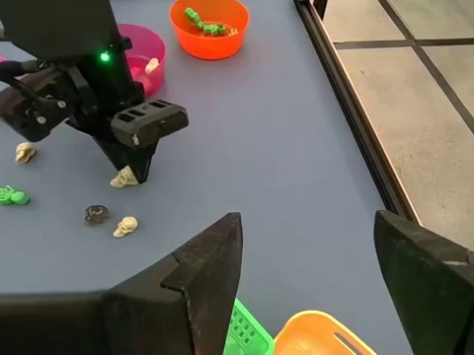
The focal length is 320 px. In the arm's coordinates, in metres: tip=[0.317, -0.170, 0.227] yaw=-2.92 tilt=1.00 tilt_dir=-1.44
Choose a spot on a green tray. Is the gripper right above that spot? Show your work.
Green tray: pixel (249, 340)
Where the gripper would land: (259, 330)
Gap right in the image ≈ -0.006 m
Gap up in the image ≈ -0.003 m
Image right, in the arm's axes = (cos(yaw), sin(yaw)) = (cos(-2.92), sin(-2.92)) = (-0.976, -0.220)
Image up, in the arm's axes = (-sin(yaw), cos(yaw)) = (0.220, -0.976)
Move = gap right × image right + gap up × image up = -0.006 × (-0.976, -0.220) + (-0.003) × (0.220, -0.976) = (0.005, 0.004) m
Goal = tip + move = (0.317, -0.170) + (0.005, 0.004) = (0.322, -0.166) m
Length of the move = √(0.005² + 0.004²) = 0.006 m
Lined up (within 0.02 m)? 0.006 < 0.02, so yes
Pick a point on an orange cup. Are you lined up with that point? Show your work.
Orange cup: pixel (215, 45)
Where the gripper would land: (259, 330)
Gap right in the image ≈ -0.074 m
Gap up in the image ≈ 0.372 m
Image right, in the arm's axes = (cos(yaw), sin(yaw)) = (cos(-2.92), sin(-2.92)) = (-0.976, -0.220)
Image up, in the arm's axes = (-sin(yaw), cos(yaw)) = (0.220, -0.976)
Move = gap right × image right + gap up × image up = -0.074 × (-0.976, -0.220) + 0.372 × (0.220, -0.976) = (0.154, -0.347) m
Goal = tip + move = (0.317, -0.170) + (0.154, -0.347) = (0.471, -0.517) m
Length of the move = √(0.154² + (-0.347)²) = 0.380 m
Lined up (within 0.02 m)? 0.380 ≥ 0.02, so no
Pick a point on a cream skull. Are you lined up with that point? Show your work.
Cream skull: pixel (127, 225)
Where the gripper would land: (259, 330)
Gap right in the image ≈ -0.131 m
Gap up in the image ≈ 0.100 m
Image right, in the arm's axes = (cos(yaw), sin(yaw)) = (cos(-2.92), sin(-2.92)) = (-0.976, -0.220)
Image up, in the arm's axes = (-sin(yaw), cos(yaw)) = (0.220, -0.976)
Move = gap right × image right + gap up × image up = -0.131 × (-0.976, -0.220) + 0.100 × (0.220, -0.976) = (0.150, -0.069) m
Goal = tip + move = (0.317, -0.170) + (0.150, -0.069) = (0.467, -0.239) m
Length of the move = √(0.150² + (-0.069)²) = 0.165 m
Lined up (within 0.02 m)? 0.165 ≥ 0.02, so no
